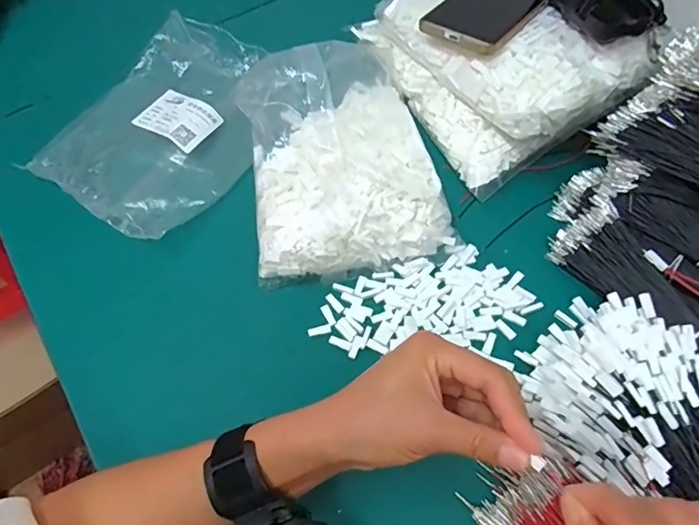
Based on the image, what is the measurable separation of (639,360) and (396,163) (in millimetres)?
256

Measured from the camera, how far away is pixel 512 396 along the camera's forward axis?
27.7cm

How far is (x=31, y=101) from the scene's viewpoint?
1.908ft

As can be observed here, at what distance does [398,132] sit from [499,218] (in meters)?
0.128

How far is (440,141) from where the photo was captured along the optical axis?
50.9 cm

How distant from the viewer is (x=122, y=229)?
0.450m

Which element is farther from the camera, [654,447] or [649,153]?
[649,153]

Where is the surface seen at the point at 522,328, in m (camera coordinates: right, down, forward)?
(0.148, 0.056, 0.431)

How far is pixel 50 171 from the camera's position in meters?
0.496

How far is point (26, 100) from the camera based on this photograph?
580mm

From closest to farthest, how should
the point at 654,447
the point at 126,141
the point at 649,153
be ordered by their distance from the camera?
the point at 654,447 → the point at 649,153 → the point at 126,141

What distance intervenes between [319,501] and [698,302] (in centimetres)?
34.2

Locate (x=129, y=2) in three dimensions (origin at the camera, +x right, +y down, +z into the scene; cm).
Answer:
(-31.1, -36.7, 71.2)

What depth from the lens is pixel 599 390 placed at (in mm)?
371

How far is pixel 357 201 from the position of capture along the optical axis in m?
0.442

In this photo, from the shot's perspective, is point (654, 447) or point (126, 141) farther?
point (126, 141)

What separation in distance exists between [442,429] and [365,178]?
0.811 ft

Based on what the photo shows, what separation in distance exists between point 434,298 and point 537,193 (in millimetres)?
163

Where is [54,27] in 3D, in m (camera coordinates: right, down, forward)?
(-0.385, -0.306, 0.657)

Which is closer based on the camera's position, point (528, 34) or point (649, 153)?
point (649, 153)

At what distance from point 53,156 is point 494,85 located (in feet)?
1.417

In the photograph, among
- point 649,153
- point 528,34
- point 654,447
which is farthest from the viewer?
point 528,34

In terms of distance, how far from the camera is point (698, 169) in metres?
0.399
